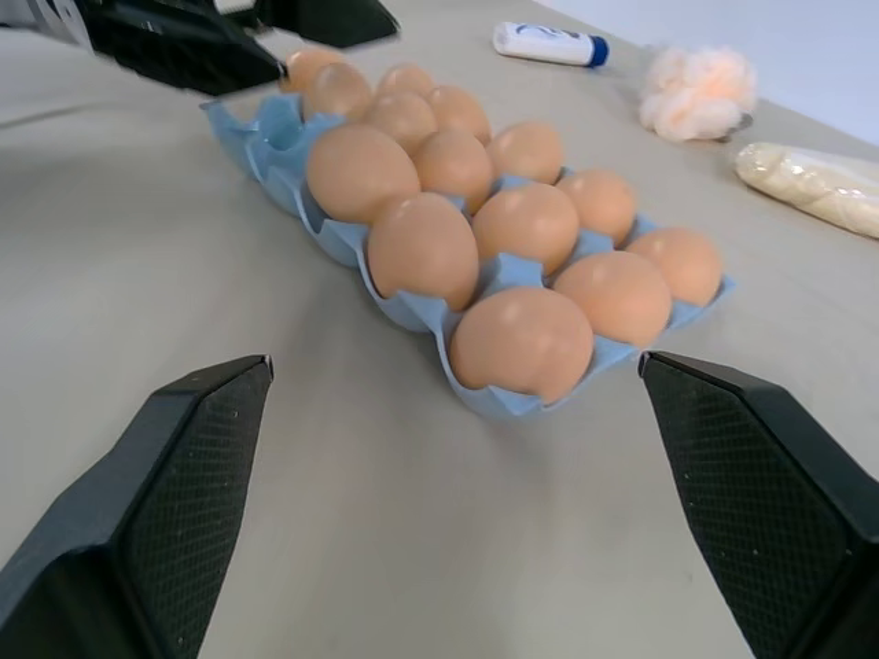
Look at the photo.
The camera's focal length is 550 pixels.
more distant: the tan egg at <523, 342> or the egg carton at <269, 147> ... egg carton
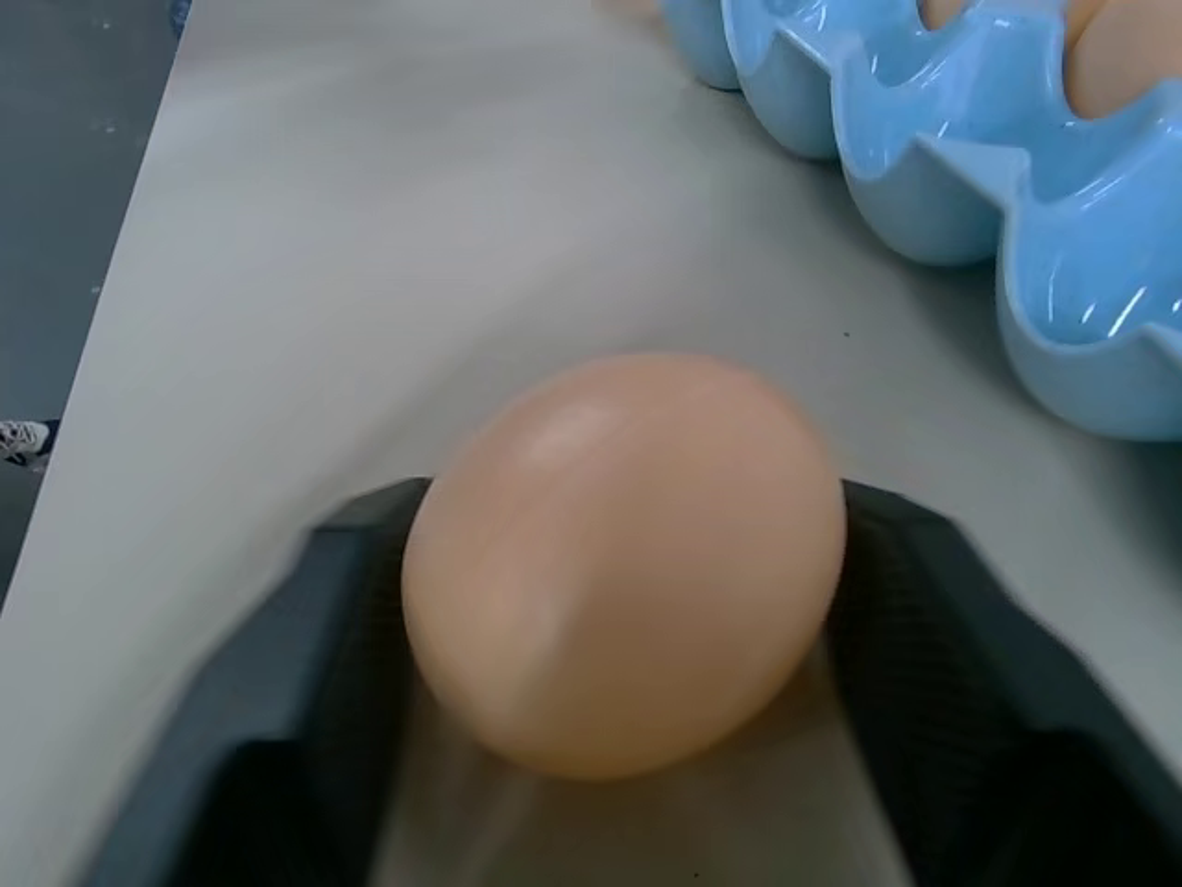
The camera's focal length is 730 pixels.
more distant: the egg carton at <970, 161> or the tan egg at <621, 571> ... egg carton
